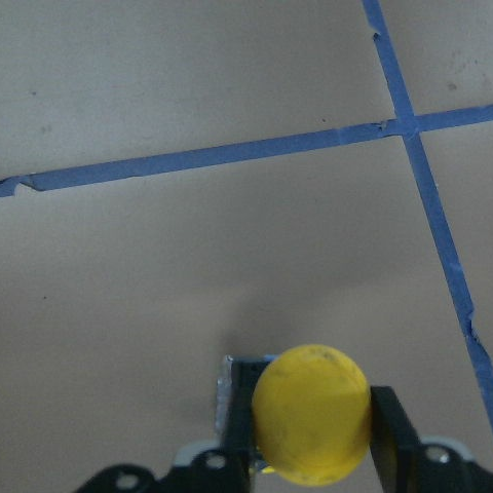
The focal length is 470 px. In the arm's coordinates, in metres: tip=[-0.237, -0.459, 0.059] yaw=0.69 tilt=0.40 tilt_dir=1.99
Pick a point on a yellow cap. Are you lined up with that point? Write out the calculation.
Yellow cap: pixel (311, 413)
Spot straight below the gripper: (312, 422)
Offset right in the picture ≈ -0.004 m
Offset up in the picture ≈ 0.005 m
Picture right, in the arm's axes = (cos(yaw), sin(yaw)) = (cos(0.69), sin(0.69)) = (0.771, 0.637)
Picture up, in the arm's axes = (-sin(yaw), cos(yaw)) = (-0.637, 0.771)
Move = offset right × picture right + offset up × picture up = -0.004 × (0.771, 0.637) + 0.005 × (-0.637, 0.771) = (-0.006, 0.001) m
New position = tip + move = (-0.237, -0.459) + (-0.006, 0.001) = (-0.243, -0.458) m
Length of the move = √((-0.006)² + 0.001²) = 0.006 m
Lined up (within 0.02 m)? 0.006 < 0.02, so yes
